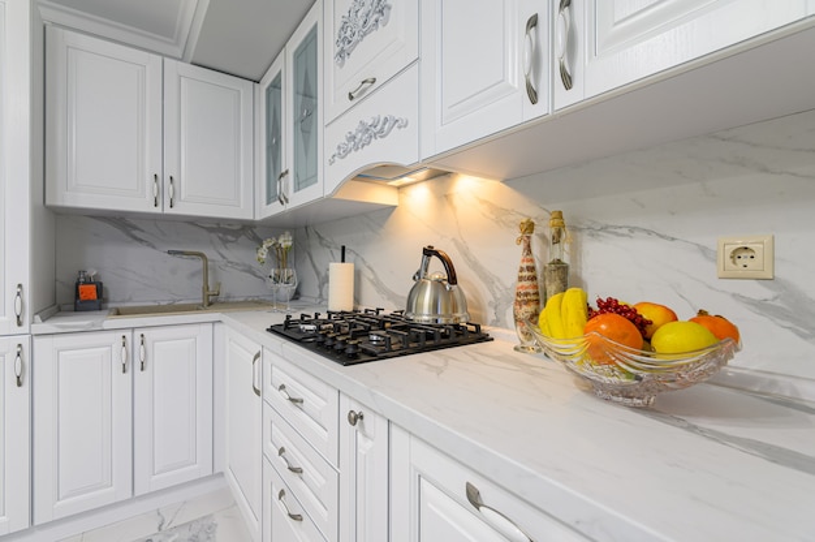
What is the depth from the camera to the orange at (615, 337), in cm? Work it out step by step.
Opposite edges: (584, 338), (642, 338)
Real size parallel to the image plane ≈ 9.2 cm
Apparent size = 642 − 584 = 58 px
Focal length ≈ 370 px
Depth = focal length × real size / apparent size = 370 × 9.2 / 58 = 58.7 cm
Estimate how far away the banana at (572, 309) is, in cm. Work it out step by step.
Opposite edges: (572, 287), (574, 338)
Real size parallel to the image plane ≈ 9.6 cm
Apparent size = √((574 − 572)² + (338 − 287)²) = 51 px
Depth = focal length × real size / apparent size = 370 × 9.6 / 51 = 69.6 cm
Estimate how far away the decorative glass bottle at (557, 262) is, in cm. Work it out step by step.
Opposite edges: (555, 210), (555, 294)
Real size parallel to the image plane ≈ 22.4 cm
Apparent size = 294 − 210 = 84 px
Depth = focal length × real size / apparent size = 370 × 22.4 / 84 = 98.7 cm
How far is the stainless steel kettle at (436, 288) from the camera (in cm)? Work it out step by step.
Opposite edges: (432, 246), (432, 324)
Real size parallel to the image plane ≈ 26.5 cm
Apparent size = 324 − 246 = 78 px
Depth = focal length × real size / apparent size = 370 × 26.5 / 78 = 125.7 cm
